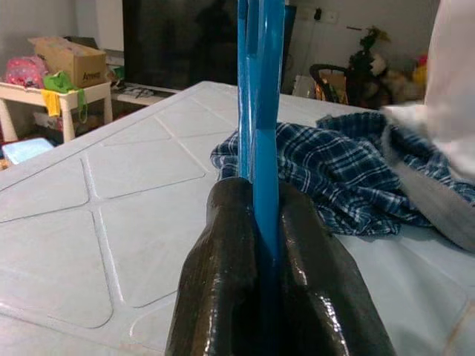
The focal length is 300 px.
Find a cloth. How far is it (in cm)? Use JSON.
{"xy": [50, 96], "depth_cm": 161.2}
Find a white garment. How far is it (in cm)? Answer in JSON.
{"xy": [444, 118], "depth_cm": 28.4}
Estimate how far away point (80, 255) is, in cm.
18.7
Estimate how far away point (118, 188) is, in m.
0.266
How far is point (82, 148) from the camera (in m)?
0.329
